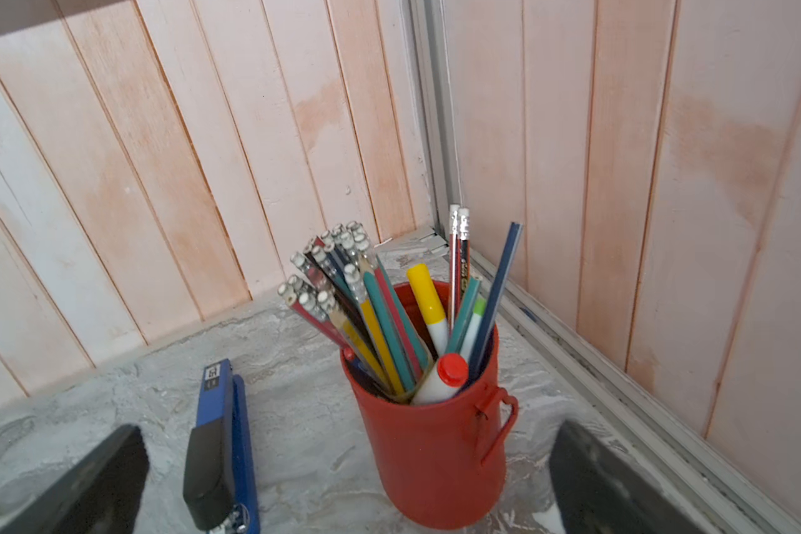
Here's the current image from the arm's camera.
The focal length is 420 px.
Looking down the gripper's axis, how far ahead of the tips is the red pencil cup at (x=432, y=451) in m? 0.084 m
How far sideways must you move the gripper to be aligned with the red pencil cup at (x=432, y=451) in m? 0.042 m right
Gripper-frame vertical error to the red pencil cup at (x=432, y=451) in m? 0.119 m down
